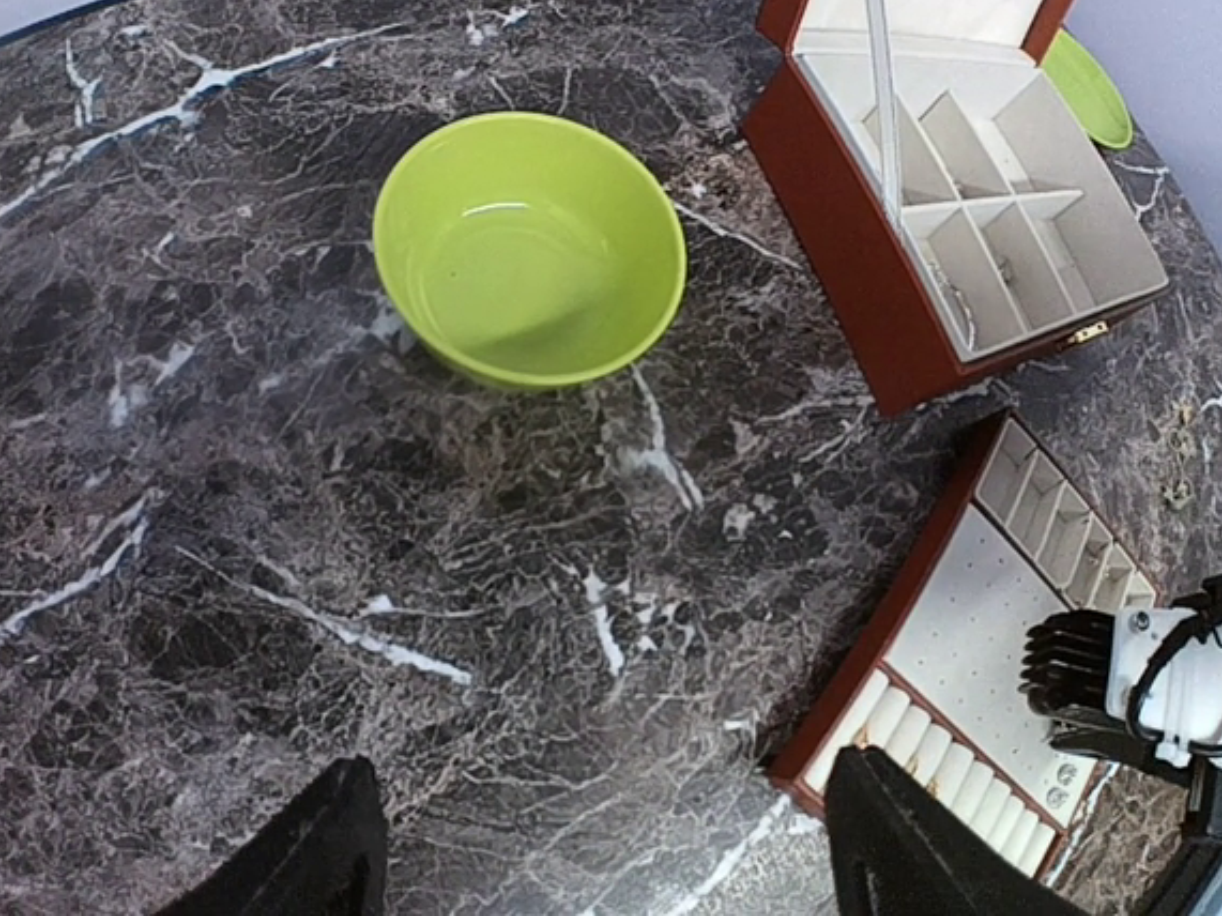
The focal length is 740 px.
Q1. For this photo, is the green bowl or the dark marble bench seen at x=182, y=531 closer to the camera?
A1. The dark marble bench

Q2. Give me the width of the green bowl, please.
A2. 112 millimetres

